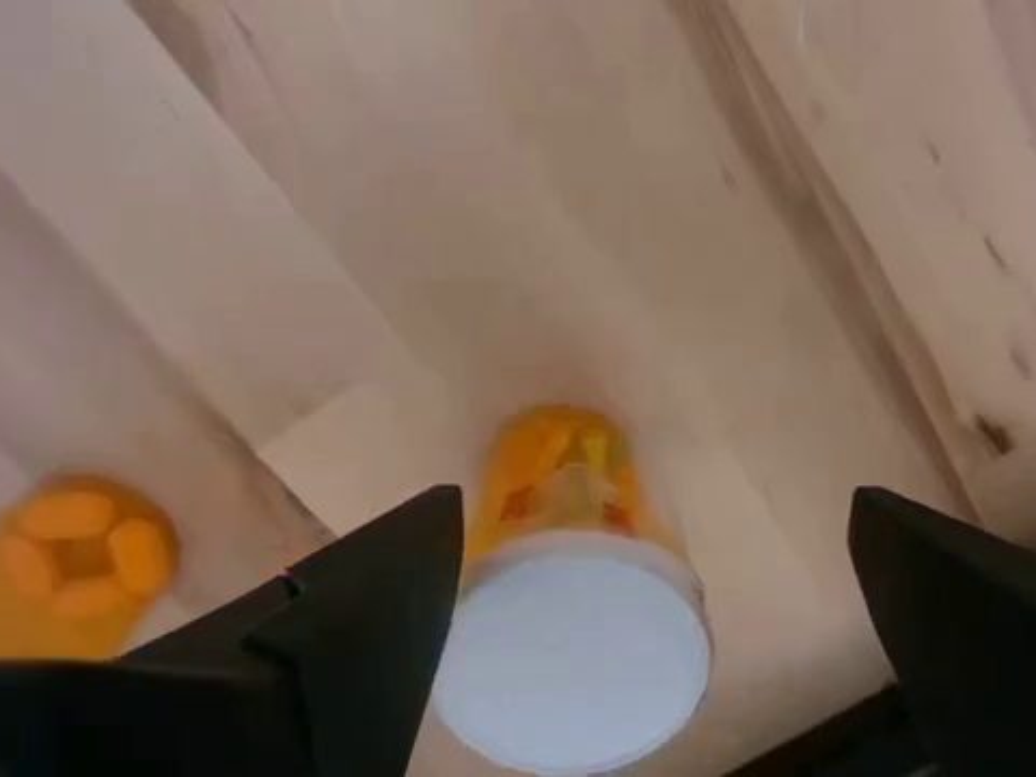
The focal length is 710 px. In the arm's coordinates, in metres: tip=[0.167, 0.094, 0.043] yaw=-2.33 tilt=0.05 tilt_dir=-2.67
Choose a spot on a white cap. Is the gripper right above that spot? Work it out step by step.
White cap: pixel (566, 594)
Going straight down, the gripper lands at: (628, 370)
Error right in the image: about -0.015 m
Error up in the image: about -0.009 m
Image right, in the arm's axes = (cos(yaw), sin(yaw)) = (cos(-2.33), sin(-2.33)) = (-0.688, -0.725)
Image up, in the arm's axes = (-sin(yaw), cos(yaw)) = (0.725, -0.688)
Move = error right * image right + error up * image up = -0.015 * (-0.688, -0.725) + (-0.009) * (0.725, -0.688) = (0.004, 0.017) m
Goal = tip + move = (0.167, 0.094) + (0.004, 0.017) = (0.171, 0.111) m
Distance to move = sqrt(0.004^2 + 0.017^2) = 0.017 m
Lined up (within 0.02 m)? 0.017 < 0.02, so yes
